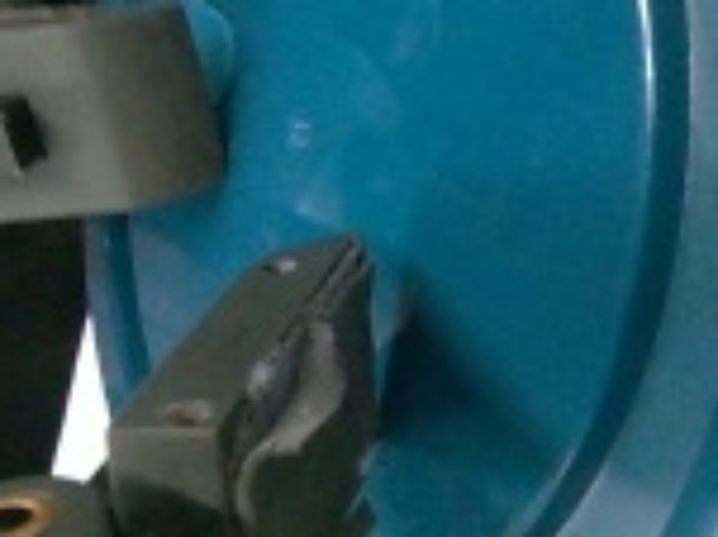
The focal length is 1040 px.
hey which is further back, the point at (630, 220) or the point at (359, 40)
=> The point at (359, 40)
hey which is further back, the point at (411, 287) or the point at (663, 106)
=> The point at (411, 287)
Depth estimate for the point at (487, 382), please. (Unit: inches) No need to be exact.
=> 3 inches
